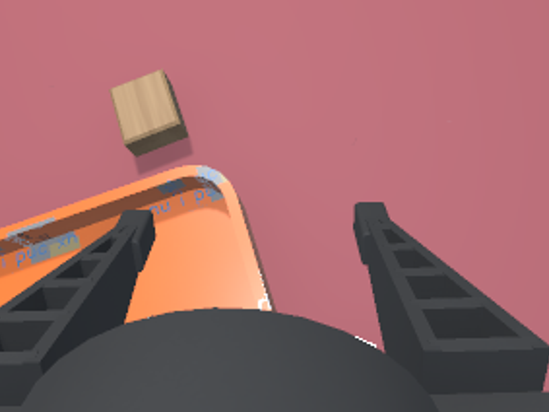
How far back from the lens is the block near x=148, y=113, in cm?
22.1 cm
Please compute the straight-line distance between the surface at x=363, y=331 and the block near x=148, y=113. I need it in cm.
12.2 cm
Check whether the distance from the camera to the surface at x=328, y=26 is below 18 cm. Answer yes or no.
no
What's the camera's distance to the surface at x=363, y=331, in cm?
20.0 cm
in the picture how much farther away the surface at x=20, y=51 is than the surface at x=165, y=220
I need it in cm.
4.0 cm
